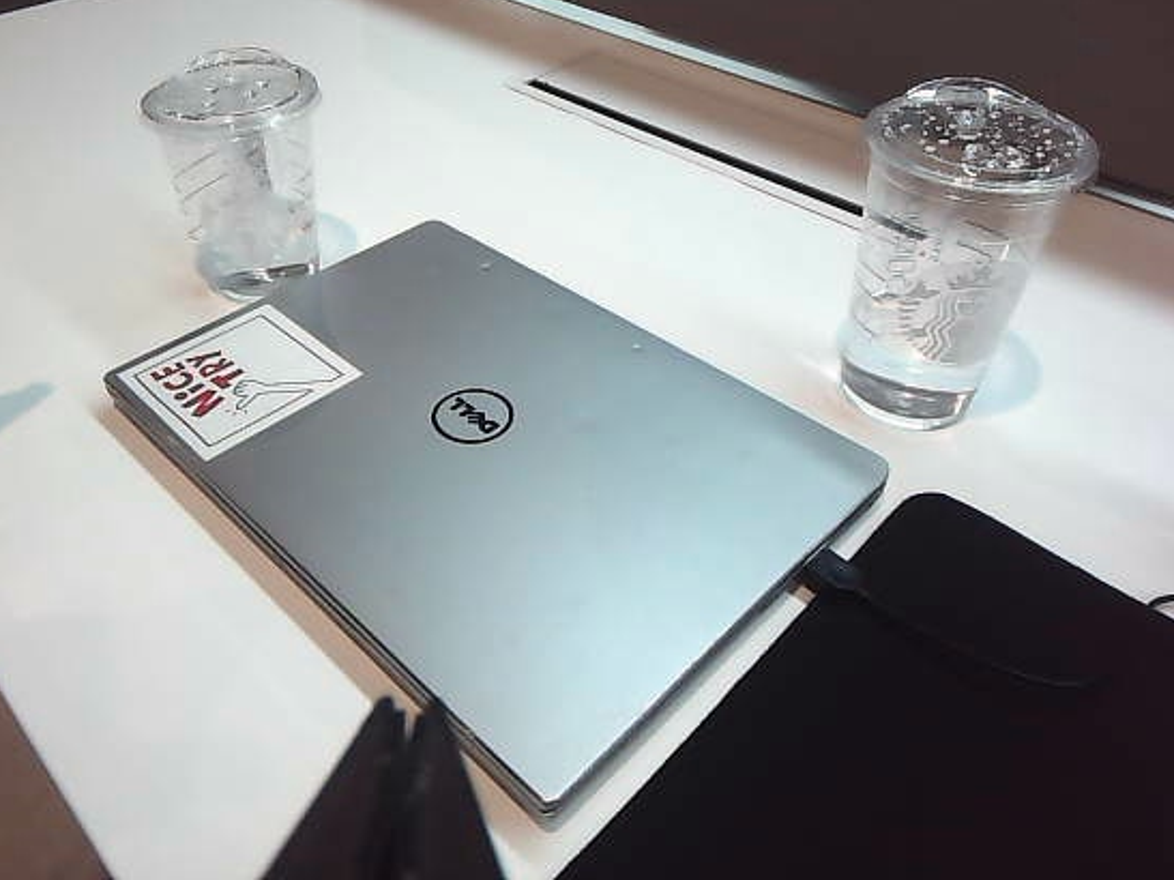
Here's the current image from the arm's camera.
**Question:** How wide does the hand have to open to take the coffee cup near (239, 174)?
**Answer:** 0.080 m

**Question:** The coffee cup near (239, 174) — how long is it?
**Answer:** 0.133 m

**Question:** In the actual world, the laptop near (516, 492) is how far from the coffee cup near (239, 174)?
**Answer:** 0.238 m

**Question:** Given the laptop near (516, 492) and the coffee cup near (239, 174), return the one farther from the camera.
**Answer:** the coffee cup

